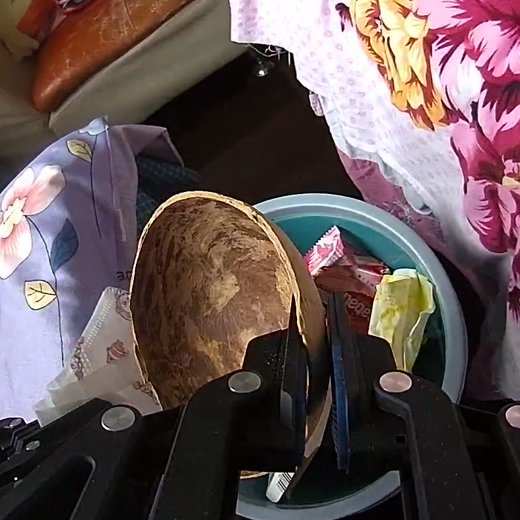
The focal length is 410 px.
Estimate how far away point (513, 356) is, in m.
0.219
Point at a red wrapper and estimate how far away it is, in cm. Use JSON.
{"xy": [340, 266], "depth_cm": 31.9}
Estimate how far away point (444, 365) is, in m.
0.216
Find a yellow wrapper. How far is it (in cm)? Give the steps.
Position in the image: (402, 308)
Endpoints: (372, 306), (425, 326)
Span in the image = √((425 - 372)² + (326 - 306)²) = 57 px
Physical span ≈ 3.7 cm
Depth = focal length · physical span / span in the image = 410 · 3.7 / 57 = 26.6 cm
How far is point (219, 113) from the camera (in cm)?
115.9
